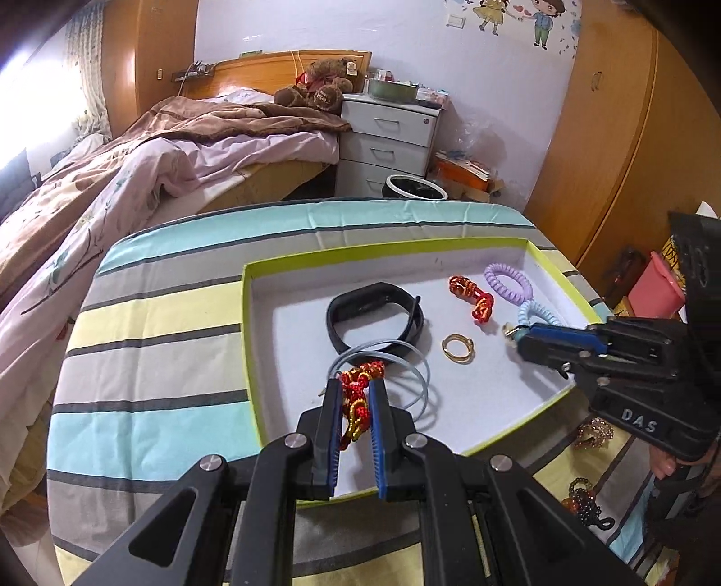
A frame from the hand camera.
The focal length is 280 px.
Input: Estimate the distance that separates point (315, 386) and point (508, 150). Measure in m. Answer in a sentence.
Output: They're about 1.615 m apart.
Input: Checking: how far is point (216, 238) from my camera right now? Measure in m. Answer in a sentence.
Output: Point (216, 238) sits about 0.239 m away.
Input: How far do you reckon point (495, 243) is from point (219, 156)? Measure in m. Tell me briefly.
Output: approx 0.726 m
